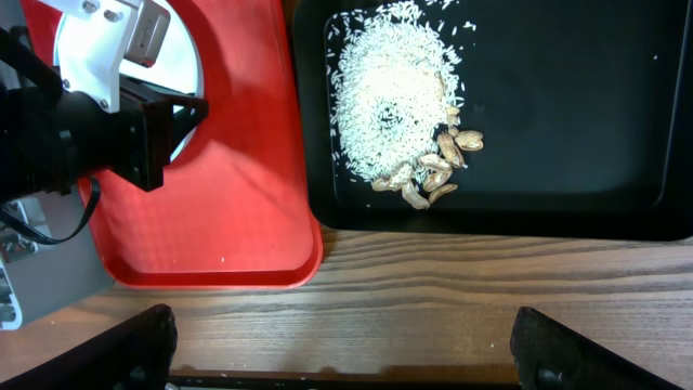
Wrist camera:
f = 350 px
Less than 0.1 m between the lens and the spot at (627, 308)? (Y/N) N
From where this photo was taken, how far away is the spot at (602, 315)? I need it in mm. 280 mm
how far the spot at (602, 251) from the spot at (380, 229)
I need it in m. 0.172 m
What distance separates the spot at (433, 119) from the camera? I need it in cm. 28.1 cm
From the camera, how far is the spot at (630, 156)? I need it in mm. 248 mm
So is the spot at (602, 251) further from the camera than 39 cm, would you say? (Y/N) N
